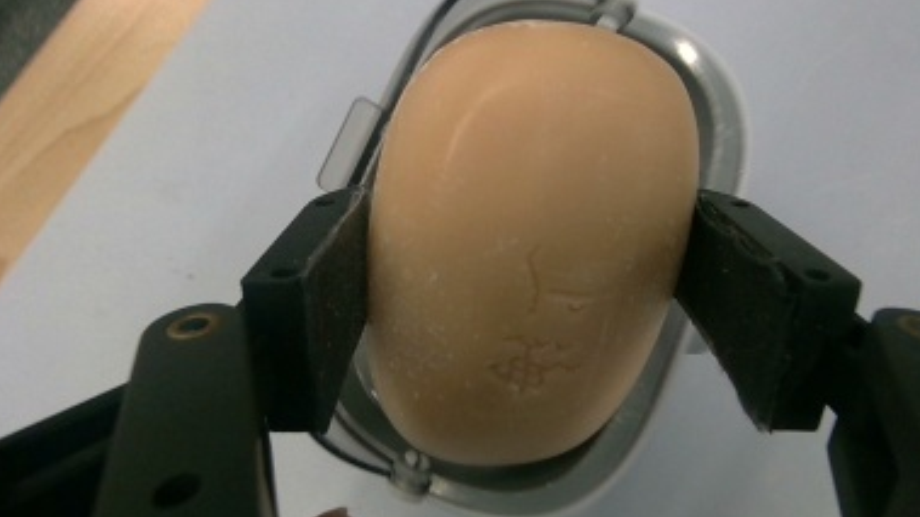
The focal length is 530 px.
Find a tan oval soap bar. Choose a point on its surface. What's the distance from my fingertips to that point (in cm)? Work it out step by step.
Where the fingertips would meet: at (516, 215), depth ≈ 10.8 cm
Tan oval soap bar: at (537, 180), depth ≈ 8.2 cm
Forward = object depth - fingertip depth = 8.2 - 10.8 = -2.6 cm
Right of the fingertips ≈ 0.2 cm
Down from the fingertips ≈ -0.4 cm
Straight-line distance = √(forward² + right² + down²) = √((-2.6)² + 0.2² + (-0.4)²) = 2.6 cm
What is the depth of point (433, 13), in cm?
18.0
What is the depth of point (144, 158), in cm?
18.6
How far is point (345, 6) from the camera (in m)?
0.189
